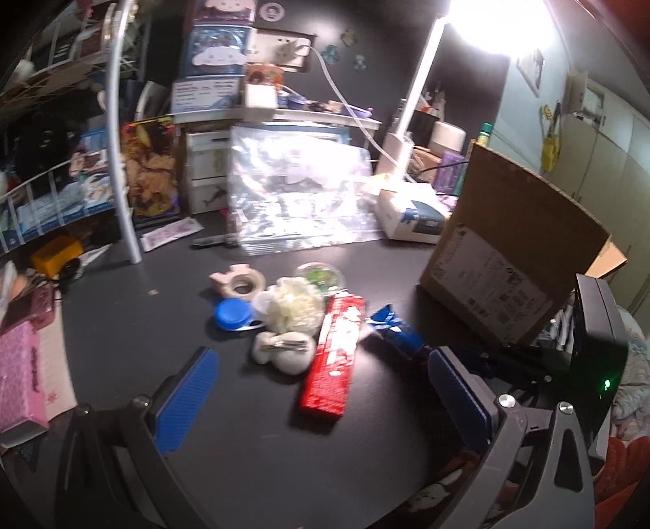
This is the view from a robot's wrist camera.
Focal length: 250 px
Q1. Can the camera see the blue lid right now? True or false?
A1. True.

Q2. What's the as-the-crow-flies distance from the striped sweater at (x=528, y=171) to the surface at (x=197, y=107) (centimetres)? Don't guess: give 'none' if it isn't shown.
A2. none

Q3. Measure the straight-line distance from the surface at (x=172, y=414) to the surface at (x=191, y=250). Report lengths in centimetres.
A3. 25

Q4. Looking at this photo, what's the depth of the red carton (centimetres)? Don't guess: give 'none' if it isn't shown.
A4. 18

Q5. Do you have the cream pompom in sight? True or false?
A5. True.

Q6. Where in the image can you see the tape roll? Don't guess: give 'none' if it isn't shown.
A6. (x=242, y=285)

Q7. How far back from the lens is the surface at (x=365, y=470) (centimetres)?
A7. 13

